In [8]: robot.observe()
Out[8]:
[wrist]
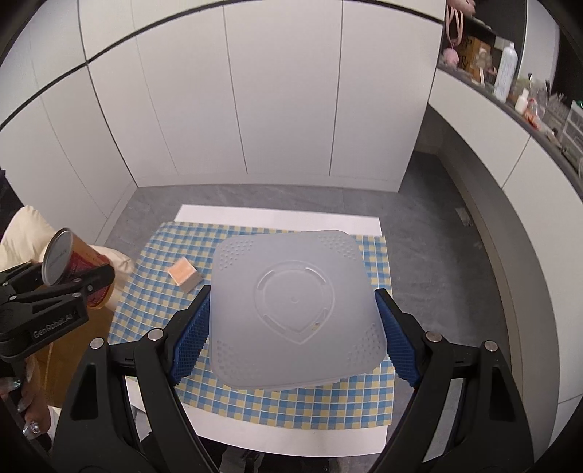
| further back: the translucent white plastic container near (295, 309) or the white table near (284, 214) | the white table |
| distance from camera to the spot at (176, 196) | 134.0 cm |
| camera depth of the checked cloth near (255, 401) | 31.7 cm |
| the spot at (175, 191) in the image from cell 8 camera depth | 136.6 cm |
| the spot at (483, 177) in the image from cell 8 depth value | 106.7 cm |
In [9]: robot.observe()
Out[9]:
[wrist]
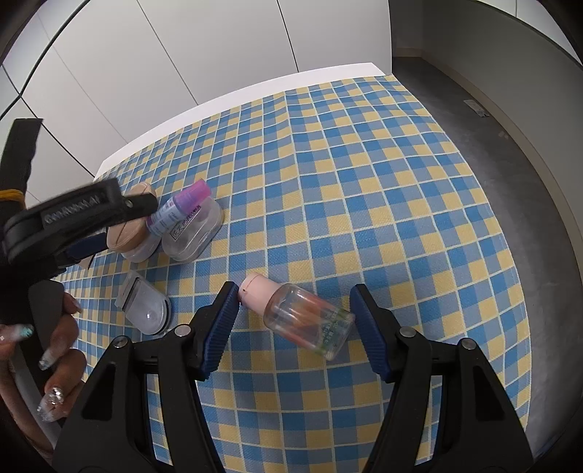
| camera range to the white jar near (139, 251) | 17.2 cm |
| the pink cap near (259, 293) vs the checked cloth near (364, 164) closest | the pink cap |
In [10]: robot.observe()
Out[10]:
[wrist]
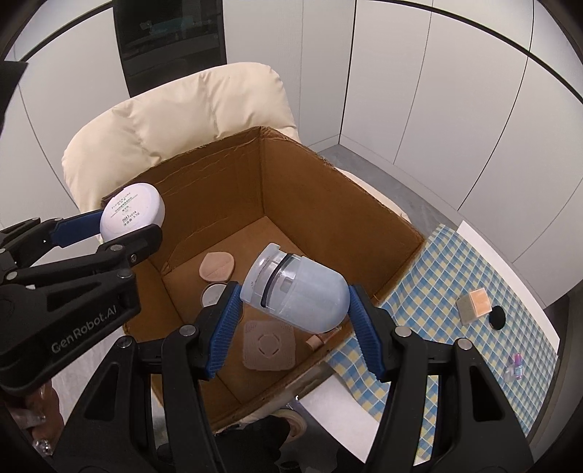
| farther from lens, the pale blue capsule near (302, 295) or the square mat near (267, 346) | the square mat |
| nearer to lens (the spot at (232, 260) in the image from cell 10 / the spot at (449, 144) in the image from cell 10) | the spot at (232, 260) in the image from cell 10 |
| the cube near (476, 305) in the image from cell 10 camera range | 28.9 cm |
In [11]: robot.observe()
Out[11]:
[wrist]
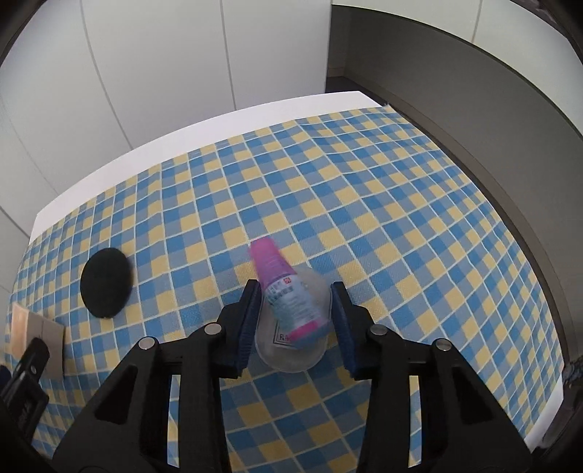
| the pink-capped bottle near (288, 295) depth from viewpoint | 10.0 cm |
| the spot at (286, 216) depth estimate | 16.7 cm |
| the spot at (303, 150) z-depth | 20.8 cm |
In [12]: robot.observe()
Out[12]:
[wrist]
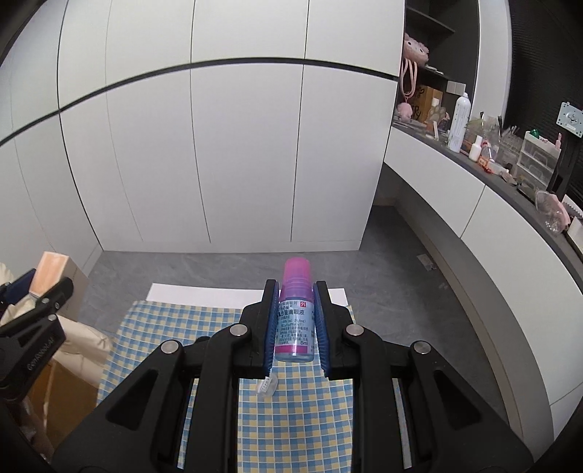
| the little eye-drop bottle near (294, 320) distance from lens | 9.8 cm |
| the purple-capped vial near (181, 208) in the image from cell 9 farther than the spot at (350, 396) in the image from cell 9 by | 4.9 cm |
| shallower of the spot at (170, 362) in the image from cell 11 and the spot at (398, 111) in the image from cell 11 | the spot at (170, 362) in the image from cell 11 |
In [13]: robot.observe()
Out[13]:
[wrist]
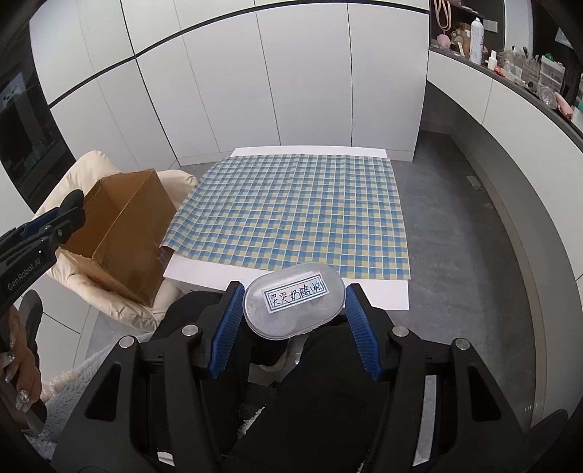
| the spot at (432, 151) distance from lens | 148.2 cm |
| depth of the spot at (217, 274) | 48.2 cm |
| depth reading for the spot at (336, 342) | 29.2 cm |
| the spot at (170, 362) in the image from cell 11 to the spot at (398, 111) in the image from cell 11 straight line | 162.1 cm |
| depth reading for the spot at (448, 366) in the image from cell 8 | 5.2 cm |
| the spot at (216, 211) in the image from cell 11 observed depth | 17.0 cm |
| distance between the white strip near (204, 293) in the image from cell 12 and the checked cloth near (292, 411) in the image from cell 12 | 37.8 cm |
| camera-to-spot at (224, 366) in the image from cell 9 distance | 12.4 cm |
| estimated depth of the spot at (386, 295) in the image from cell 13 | 40.4 cm |
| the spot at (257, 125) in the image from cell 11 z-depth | 23.4 cm |
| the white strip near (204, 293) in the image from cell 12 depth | 56.6 cm |
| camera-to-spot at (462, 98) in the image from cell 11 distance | 78.1 cm |
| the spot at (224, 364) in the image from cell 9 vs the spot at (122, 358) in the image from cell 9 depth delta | 7.5 cm |
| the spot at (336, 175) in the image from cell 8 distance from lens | 127.5 cm |
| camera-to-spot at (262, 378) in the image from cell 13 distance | 72.3 cm |
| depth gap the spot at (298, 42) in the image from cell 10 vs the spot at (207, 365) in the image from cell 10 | 75.0 cm |
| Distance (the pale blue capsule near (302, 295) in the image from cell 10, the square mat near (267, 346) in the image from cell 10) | 27.0 cm |
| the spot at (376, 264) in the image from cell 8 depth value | 48.5 cm |
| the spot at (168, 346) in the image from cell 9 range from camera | 6.1 cm |
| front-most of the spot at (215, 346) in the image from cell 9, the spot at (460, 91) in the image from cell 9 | the spot at (215, 346) in the image from cell 9 |
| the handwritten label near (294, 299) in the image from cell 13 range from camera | 12.2 cm |
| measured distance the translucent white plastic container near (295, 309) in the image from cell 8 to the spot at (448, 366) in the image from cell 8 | 7.6 cm |
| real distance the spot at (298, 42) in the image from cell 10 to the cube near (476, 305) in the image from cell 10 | 121.5 cm |
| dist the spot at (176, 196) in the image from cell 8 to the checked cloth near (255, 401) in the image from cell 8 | 134.9 cm |
